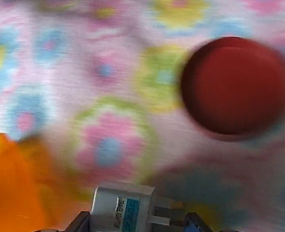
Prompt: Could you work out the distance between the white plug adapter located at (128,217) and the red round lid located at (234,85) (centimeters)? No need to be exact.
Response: Somewhere around 12 centimeters.

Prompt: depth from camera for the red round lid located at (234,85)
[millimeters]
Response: 195 millimeters.

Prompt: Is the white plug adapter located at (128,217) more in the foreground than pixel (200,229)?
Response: no

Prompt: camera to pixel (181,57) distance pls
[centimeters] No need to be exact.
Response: I'd estimate 22 centimeters.

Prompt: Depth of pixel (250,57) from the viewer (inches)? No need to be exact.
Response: Maybe 8 inches.

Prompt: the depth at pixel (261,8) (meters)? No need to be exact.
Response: I'd say 0.21 meters.

